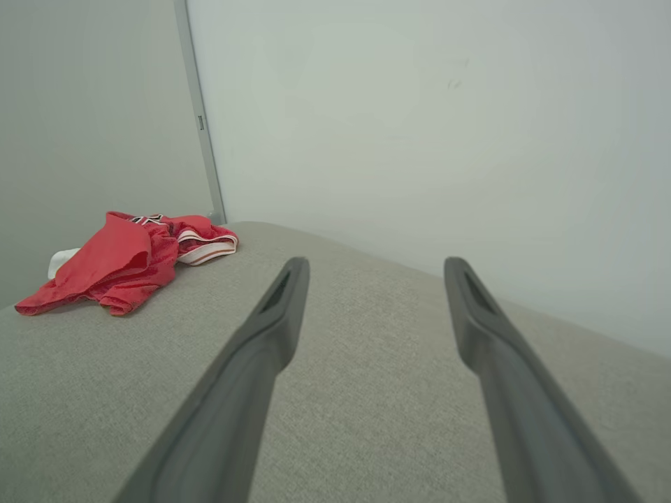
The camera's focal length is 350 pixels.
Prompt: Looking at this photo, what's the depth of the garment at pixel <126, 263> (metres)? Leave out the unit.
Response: 0.422

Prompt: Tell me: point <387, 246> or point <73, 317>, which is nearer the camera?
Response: point <73, 317>

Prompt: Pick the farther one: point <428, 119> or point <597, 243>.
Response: point <428, 119>

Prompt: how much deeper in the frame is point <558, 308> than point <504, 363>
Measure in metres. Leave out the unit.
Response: 0.440

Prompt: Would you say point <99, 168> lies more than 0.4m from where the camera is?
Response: Yes

